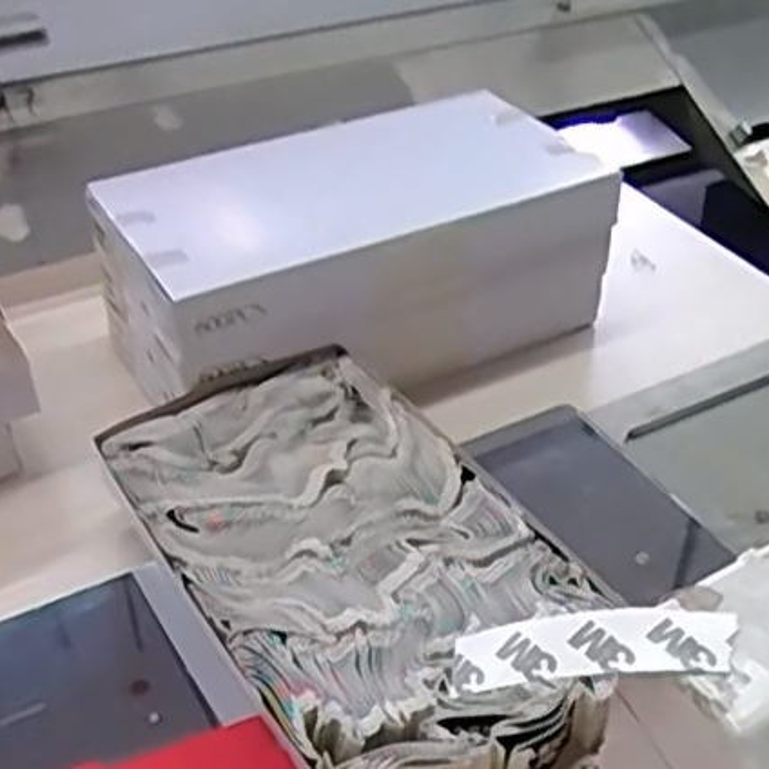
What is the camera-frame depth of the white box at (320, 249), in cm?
72.4
